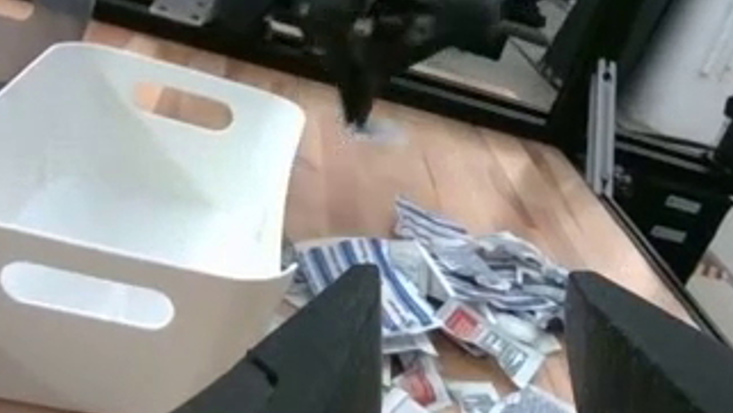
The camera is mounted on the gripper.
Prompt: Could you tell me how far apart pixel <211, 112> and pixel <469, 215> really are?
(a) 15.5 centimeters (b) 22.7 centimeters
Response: (b) 22.7 centimeters

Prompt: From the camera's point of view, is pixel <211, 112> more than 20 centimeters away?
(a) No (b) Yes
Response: (b) Yes

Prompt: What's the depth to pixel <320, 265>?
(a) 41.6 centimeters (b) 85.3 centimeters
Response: (a) 41.6 centimeters

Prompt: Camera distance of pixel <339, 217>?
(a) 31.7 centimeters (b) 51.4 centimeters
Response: (b) 51.4 centimeters

